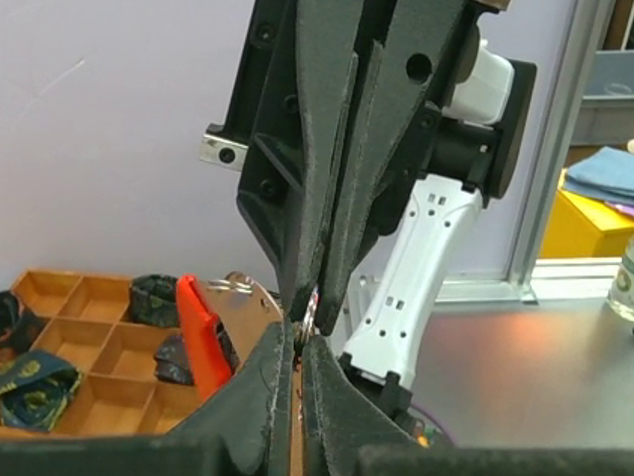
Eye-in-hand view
Is the point at column 274, row 27 nearer to the camera than the point at column 53, row 321, or the other way round?
Answer:
point at column 274, row 27
How far does the point at column 9, row 384 sit from the point at column 274, row 27, in centimetres?
Answer:
57.1
What distance is the point at column 214, row 170 from the camera at, in centimetres?
Answer:
75.3
How far from the camera would you say the point at column 389, row 201 is, in centimetres?
Answer:
21.3
Taking the point at column 396, row 98 as the reference, how far behind it is the point at column 154, row 383 in depth, in centimetres?
Answer:
47.1
Find the distance between the point at column 9, row 384 and the camera. (Unit: centimetres)
Answer:
61.0
What's the distance between the point at column 154, row 383 and the point at column 214, row 170, in centimetres?
Answer:
27.6
